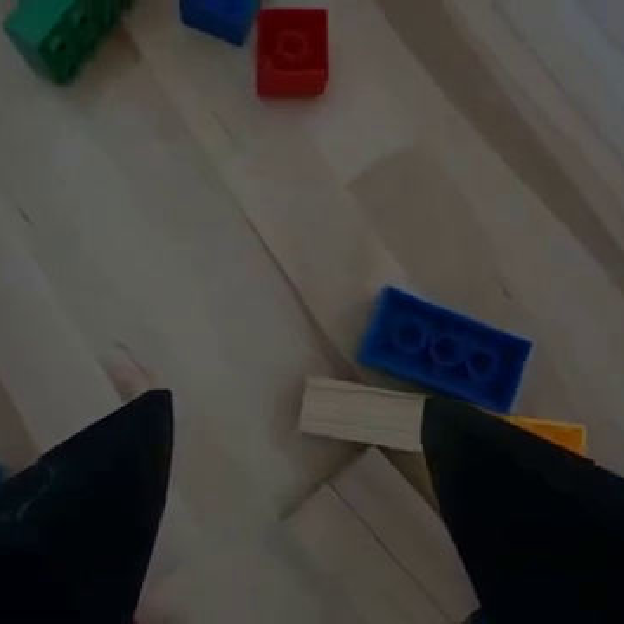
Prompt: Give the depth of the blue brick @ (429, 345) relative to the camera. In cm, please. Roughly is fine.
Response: 24 cm

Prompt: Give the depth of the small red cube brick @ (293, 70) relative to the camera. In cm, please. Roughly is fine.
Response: 25 cm

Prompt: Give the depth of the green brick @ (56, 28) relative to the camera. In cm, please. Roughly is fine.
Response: 24 cm

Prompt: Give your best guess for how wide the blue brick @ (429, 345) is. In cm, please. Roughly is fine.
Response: 3 cm

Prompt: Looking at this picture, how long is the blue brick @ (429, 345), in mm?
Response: 65 mm

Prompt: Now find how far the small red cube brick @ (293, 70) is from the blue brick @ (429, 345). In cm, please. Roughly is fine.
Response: 13 cm

